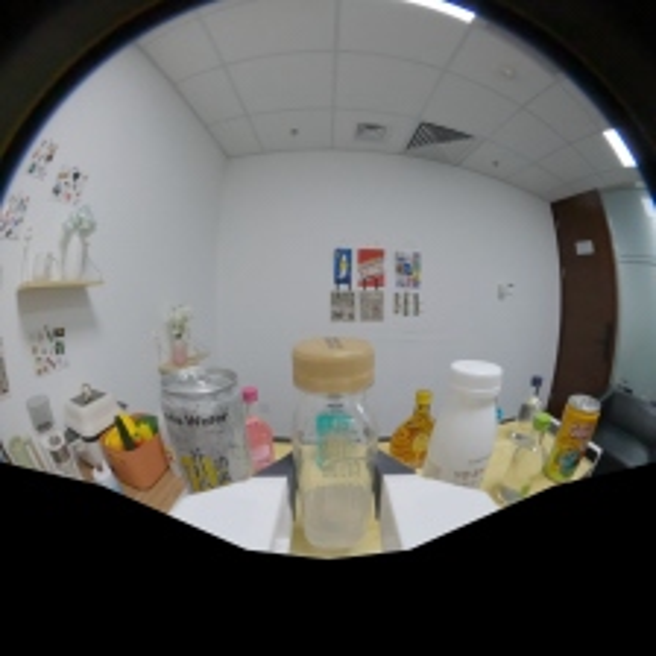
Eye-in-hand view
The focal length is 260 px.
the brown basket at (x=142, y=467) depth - 47.0 cm
